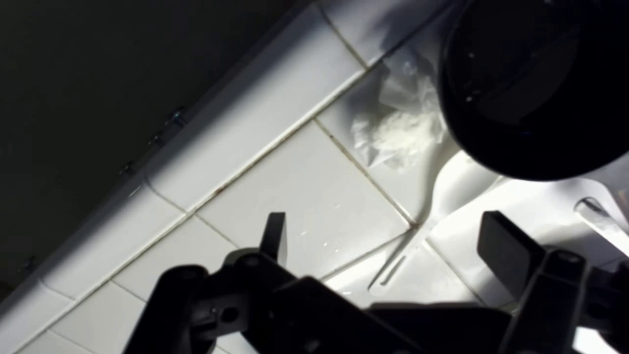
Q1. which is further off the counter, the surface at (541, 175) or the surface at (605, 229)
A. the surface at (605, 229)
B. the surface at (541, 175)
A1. B

